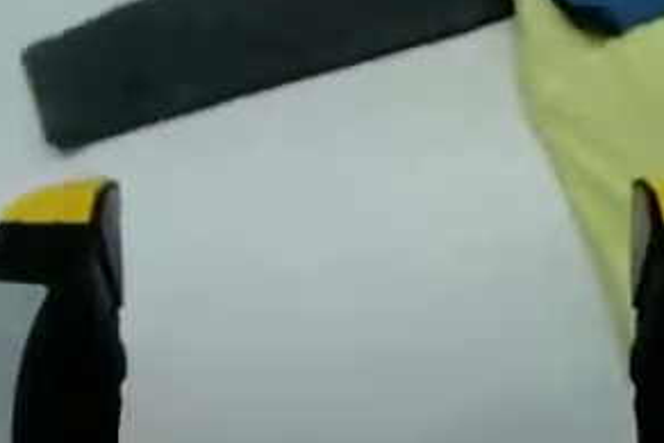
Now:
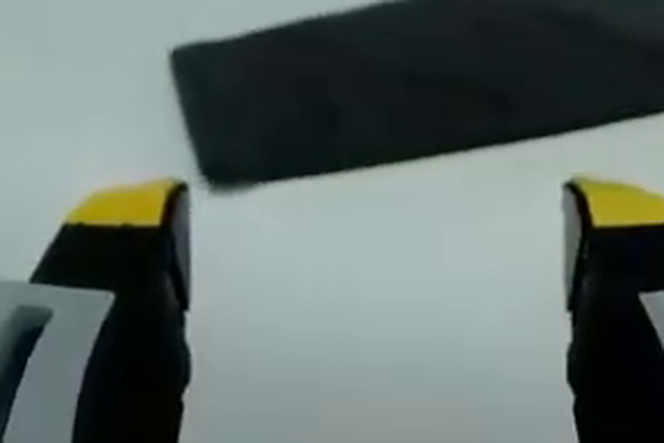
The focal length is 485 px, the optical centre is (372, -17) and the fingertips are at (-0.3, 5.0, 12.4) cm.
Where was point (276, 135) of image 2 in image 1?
[105, 105]
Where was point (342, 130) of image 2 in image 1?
[155, 91]
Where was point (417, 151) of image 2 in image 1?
[216, 98]
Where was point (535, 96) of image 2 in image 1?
[324, 37]
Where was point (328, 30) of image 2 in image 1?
[142, 11]
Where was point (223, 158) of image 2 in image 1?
[65, 131]
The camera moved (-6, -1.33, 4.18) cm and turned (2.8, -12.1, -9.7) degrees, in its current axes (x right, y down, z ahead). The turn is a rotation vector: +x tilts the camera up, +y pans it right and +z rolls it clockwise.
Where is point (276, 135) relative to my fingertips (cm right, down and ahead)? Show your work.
Same point in image 1: (105, 105)
Lens distortion: too large to triangulate
Depth ≈ 20.6 cm
Right of the camera ≈ -4.3 cm
Down from the camera ≈ 6.8 cm
Offset = (right, down, depth) − fingertips = (-4.3, 6.8, 20.6) − (-0.3, 5.0, 12.4) = (-4.0, 1.8, 8.2) cm
Would the fingertips close on that exact spot? no
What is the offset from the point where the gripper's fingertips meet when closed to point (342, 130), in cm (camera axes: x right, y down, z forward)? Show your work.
Same point in image 1: (155, 91)
Lens distortion: too large to triangulate
Depth ≈ 21.2 cm
Right of the camera ≈ -1.4 cm
Down from the camera ≈ 6.7 cm
Offset = (right, down, depth) − fingertips = (-1.4, 6.7, 21.2) − (-0.3, 5.0, 12.4) = (-1.1, 1.7, 8.8) cm
Would the fingertips close on that exact spot? no
